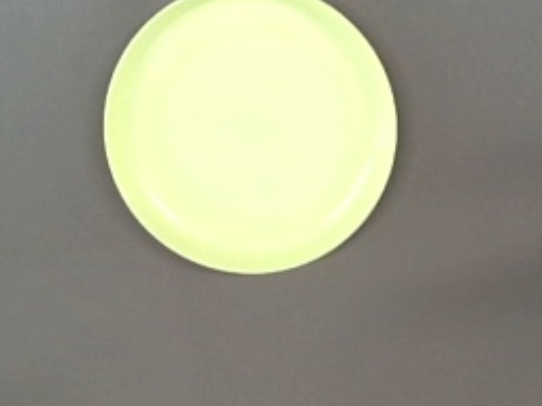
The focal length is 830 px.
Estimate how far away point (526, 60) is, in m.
0.53
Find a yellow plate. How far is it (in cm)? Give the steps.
Location: (247, 107)
Opposite edges: (146, 23), (354, 230)
Size in the image = sqrt((354 - 146)^2 + (230 - 23)^2) = 293 px
Physical size ≈ 18.5 cm
Depth = focal length * physical size / size in the image = 830 * 18.5 / 293 = 52.4 cm
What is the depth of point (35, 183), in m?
0.54
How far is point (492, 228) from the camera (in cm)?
56.2
